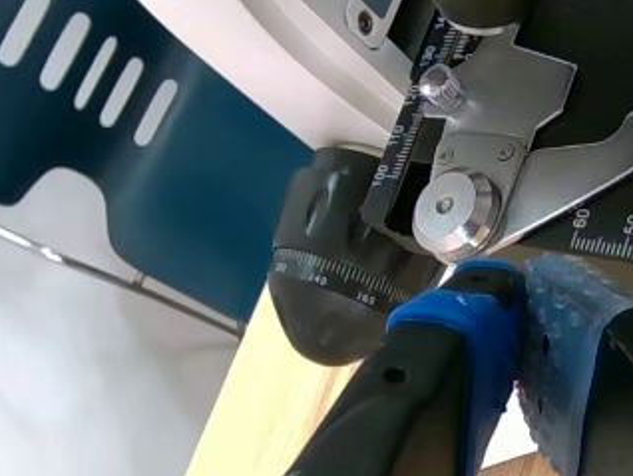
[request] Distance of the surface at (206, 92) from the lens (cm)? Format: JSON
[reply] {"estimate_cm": 118.5}
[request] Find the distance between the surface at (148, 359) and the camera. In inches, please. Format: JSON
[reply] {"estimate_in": 47.5}
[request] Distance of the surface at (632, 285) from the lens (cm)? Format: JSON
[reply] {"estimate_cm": 12.9}
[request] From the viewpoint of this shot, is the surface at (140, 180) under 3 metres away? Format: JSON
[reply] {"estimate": true}
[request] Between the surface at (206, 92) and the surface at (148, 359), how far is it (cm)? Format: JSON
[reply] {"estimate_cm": 40.0}
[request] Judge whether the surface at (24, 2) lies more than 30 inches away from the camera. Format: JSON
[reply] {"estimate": true}
